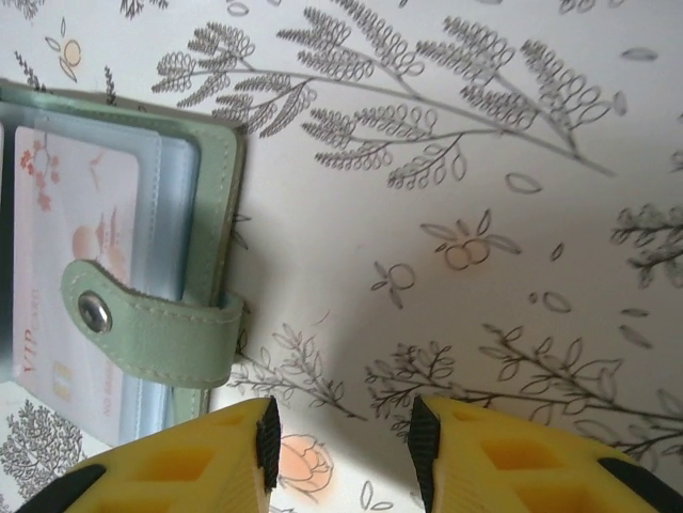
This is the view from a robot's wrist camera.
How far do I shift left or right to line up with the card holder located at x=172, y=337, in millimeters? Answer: Just about 39 mm left.
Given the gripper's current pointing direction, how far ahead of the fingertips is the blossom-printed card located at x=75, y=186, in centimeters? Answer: 4.9 cm ahead.
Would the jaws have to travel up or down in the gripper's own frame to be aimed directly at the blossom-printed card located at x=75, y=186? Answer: You'd move up.
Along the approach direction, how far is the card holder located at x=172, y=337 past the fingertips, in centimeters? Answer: It's 0.5 cm.
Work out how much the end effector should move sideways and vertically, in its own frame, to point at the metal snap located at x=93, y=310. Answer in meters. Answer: It's 0.058 m left and 0.021 m up.
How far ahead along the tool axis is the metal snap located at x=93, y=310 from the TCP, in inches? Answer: 0.4 in ahead.
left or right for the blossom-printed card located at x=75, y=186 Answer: Left.
